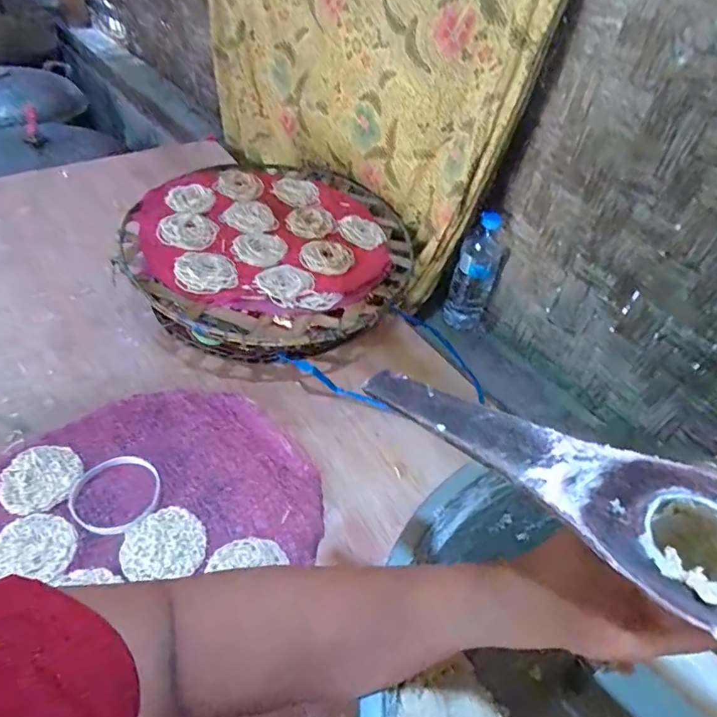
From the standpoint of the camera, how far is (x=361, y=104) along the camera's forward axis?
2.557 ft

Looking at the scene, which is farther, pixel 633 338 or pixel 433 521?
pixel 633 338

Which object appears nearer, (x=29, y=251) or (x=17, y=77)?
(x=29, y=251)

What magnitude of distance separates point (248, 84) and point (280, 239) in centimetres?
45.3

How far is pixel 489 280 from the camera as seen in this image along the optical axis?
849 mm

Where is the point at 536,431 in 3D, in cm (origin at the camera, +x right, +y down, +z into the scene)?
(8.6, 3.5, 24.3)

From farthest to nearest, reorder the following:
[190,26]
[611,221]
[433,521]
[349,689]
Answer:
[190,26] → [611,221] → [433,521] → [349,689]

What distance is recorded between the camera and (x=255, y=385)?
666mm

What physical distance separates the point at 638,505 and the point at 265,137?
1079 millimetres

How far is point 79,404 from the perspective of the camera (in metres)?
0.636

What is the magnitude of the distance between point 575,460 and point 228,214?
2.158 feet

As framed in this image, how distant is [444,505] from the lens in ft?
1.292

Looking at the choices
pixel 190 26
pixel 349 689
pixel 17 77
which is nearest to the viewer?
pixel 349 689

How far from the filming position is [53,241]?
0.793 m

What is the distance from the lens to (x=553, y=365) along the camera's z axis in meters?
0.832

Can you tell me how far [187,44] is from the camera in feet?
5.977

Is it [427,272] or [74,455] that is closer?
[74,455]

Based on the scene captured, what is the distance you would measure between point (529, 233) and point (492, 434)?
61.1 cm

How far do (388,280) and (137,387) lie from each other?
1.204 ft

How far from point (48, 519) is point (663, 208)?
30.39 inches

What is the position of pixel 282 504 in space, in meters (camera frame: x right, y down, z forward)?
(-0.085, 0.162, 0.557)

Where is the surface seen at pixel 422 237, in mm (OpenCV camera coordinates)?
(100, -190, 787)

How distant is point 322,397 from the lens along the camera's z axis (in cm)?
65.2
